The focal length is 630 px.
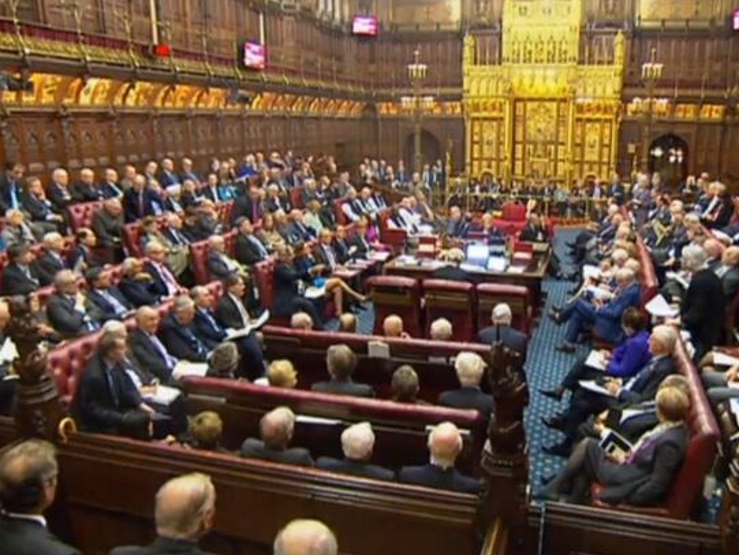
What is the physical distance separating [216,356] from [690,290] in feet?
15.4

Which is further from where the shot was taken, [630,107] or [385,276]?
[630,107]

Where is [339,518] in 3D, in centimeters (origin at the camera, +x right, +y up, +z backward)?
(-13, -107, -280)

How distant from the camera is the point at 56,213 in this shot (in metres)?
10.1

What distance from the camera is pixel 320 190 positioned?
15.1 metres

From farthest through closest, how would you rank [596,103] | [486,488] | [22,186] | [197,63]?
[596,103] → [197,63] → [22,186] → [486,488]

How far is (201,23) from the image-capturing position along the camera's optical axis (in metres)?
15.1

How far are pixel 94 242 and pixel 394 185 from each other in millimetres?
10926

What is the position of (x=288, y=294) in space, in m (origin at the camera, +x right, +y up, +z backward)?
(-1.02, -0.22, -8.00)

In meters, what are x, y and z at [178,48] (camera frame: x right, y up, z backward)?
(-4.31, 5.17, -14.29)

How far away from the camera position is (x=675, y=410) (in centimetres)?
348

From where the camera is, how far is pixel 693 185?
670 inches

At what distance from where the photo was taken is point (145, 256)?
8012 millimetres

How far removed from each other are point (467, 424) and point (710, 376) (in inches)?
103

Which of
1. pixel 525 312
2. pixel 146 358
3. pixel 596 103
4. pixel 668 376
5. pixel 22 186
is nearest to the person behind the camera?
pixel 668 376

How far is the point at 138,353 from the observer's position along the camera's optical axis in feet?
17.3

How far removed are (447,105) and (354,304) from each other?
49.0 feet

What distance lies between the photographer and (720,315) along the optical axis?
6297mm

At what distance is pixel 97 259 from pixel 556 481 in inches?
300

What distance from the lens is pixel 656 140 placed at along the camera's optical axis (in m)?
20.7

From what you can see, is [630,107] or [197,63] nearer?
[197,63]

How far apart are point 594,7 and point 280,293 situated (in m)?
17.7

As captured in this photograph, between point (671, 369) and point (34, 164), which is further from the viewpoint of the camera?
point (34, 164)
